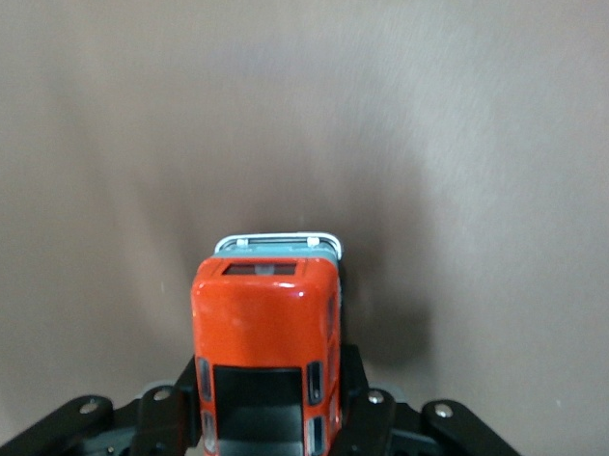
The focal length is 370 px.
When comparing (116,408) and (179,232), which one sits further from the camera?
(116,408)

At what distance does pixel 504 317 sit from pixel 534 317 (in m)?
0.011

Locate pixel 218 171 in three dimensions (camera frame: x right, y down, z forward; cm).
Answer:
(-3.7, -2.4, 16.0)

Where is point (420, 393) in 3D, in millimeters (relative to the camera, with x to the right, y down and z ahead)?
(51, 73, 162)

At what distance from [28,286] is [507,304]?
8.77 inches

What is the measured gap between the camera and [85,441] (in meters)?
0.098

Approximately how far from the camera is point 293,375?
0.107 meters

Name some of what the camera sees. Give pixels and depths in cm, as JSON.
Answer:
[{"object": "bus", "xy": [266, 334], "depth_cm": 10.7}]

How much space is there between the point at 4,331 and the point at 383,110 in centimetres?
21.6

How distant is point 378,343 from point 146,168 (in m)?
0.128

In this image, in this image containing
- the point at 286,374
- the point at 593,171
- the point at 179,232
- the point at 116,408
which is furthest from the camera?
the point at 116,408

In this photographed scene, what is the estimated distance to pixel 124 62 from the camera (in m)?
0.159

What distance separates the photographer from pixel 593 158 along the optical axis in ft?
0.450

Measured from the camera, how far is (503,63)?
0.137 meters

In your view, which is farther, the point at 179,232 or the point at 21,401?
the point at 21,401

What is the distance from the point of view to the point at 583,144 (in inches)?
5.39

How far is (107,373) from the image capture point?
18.6 cm

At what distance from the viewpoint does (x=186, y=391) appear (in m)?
0.121
